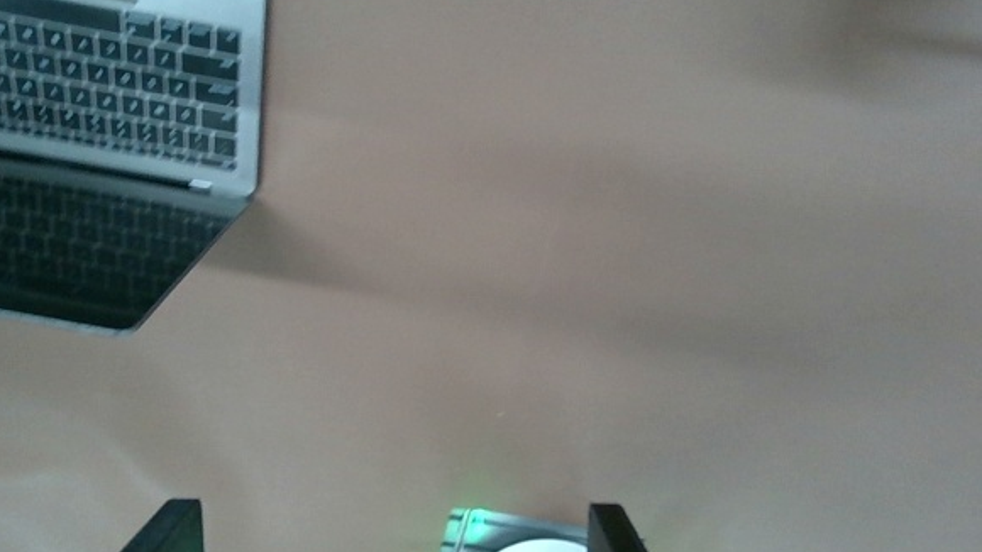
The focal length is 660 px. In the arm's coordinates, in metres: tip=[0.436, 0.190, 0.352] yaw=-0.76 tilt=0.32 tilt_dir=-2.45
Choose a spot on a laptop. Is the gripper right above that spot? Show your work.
Laptop: pixel (68, 58)
Where the gripper would land: (442, 156)
Gap right in the image ≈ -0.262 m
Gap up in the image ≈ 0.074 m
Image right, in the arm's axes = (cos(yaw), sin(yaw)) = (cos(-0.76), sin(-0.76)) = (0.725, -0.689)
Image up, in the arm's axes = (-sin(yaw), cos(yaw)) = (0.689, 0.725)
Move = gap right · image right + gap up · image up = -0.262 · (0.725, -0.689) + 0.074 · (0.689, 0.725) = (-0.139, 0.234) m
Goal = tip + move = (0.436, 0.190) + (-0.139, 0.234) = (0.297, 0.424) m
Distance to move = √((-0.139)² + 0.234²) = 0.272 m
Lined up (within 0.02 m)? 0.272 ≥ 0.02, so no
